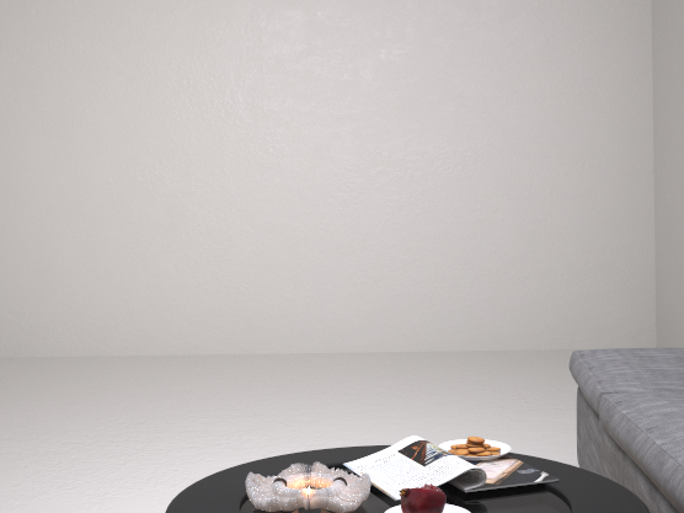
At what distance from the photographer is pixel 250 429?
4857 mm

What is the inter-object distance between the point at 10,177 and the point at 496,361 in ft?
10.8

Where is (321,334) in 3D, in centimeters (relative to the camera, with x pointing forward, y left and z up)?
(699, 13, -49)

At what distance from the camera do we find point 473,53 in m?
6.85

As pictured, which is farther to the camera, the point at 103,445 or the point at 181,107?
the point at 181,107

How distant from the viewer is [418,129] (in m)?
6.89

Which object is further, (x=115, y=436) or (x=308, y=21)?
(x=308, y=21)

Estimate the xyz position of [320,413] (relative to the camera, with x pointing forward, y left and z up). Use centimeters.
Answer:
(517, 10, -74)

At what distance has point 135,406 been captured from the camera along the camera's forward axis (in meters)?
5.40

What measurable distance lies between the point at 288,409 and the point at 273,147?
7.10 feet

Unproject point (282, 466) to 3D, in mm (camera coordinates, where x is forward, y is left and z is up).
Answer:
(2470, 135, -471)

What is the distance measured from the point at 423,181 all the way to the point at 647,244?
146 cm

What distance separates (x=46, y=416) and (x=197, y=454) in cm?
113

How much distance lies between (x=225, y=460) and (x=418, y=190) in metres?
3.01

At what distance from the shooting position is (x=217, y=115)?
690cm

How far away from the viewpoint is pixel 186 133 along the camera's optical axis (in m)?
6.91

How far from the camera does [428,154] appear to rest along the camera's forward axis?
6.90 meters

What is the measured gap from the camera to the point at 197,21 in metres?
6.86

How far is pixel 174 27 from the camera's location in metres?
6.86

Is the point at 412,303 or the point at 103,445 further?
the point at 412,303

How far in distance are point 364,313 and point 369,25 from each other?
5.99ft
